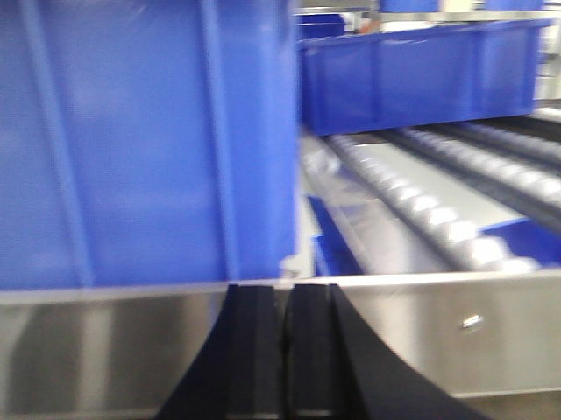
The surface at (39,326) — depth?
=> ~20.7cm
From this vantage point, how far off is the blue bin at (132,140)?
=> ~19.7cm
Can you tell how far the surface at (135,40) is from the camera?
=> ~18.2cm
